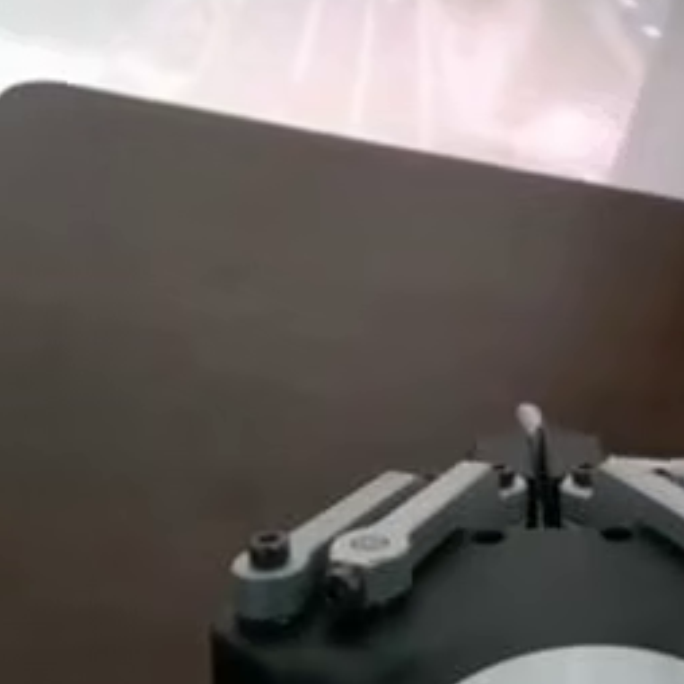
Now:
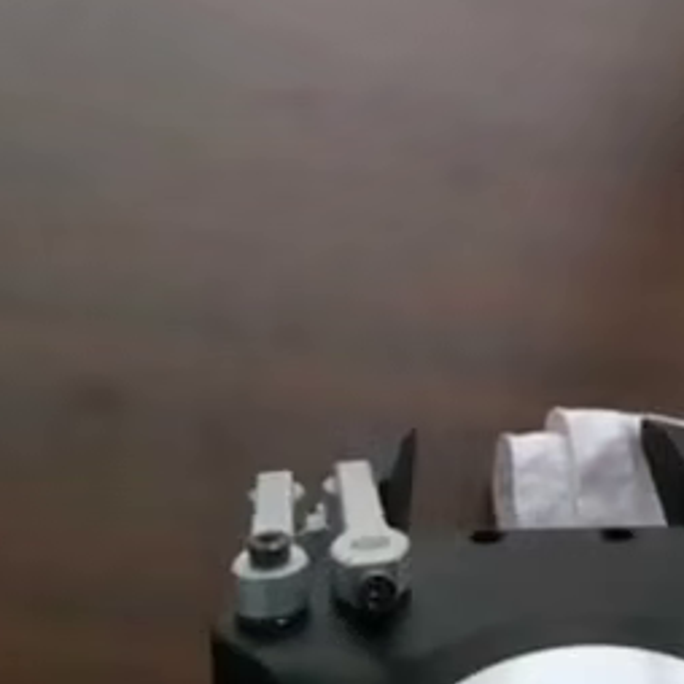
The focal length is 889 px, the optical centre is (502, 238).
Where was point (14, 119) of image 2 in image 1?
out of view
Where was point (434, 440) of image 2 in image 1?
out of view
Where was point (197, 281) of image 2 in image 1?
out of view
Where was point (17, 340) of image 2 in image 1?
out of view
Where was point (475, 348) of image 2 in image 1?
out of view
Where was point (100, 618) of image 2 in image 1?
out of view
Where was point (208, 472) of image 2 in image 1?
out of view
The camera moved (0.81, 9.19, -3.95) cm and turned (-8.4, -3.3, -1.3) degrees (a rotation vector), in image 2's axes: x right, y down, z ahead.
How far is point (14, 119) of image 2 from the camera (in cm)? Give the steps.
Match in image 1: out of view, so can't triangulate
Depth by eye ≈ 30.5 cm
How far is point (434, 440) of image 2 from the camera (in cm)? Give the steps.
Match in image 1: out of view, so can't triangulate
Depth by eye ≈ 24.7 cm
